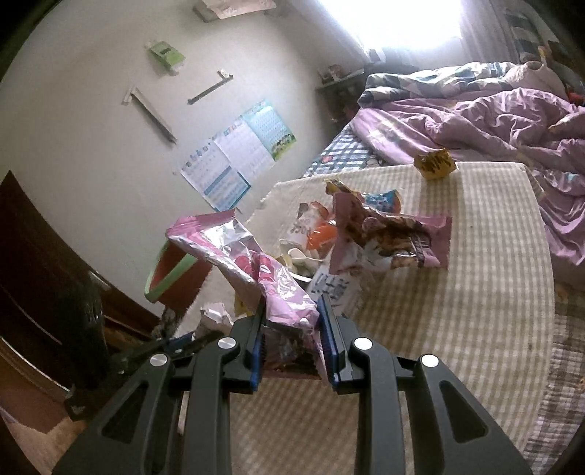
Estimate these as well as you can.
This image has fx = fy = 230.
### For pixel 105,272 and pixel 181,156, whose distance to the camera is larger?
1: pixel 181,156 2: pixel 105,272
1

### Work out which of pixel 436,87 and pixel 171,155 is closer to the camera.
1: pixel 436,87 2: pixel 171,155
1

### Need depth of pixel 298,137 from the camera.
1: 4.54 m 2: 2.20 m
2

### camera distance: pixel 195,117 less than pixel 329,413?
1: No 2: Yes
1

### what's the real distance pixel 329,413 to pixel 105,272
1: 1.10 m 2: 4.03 m 3: 1.69 m 4: 2.61 m
3

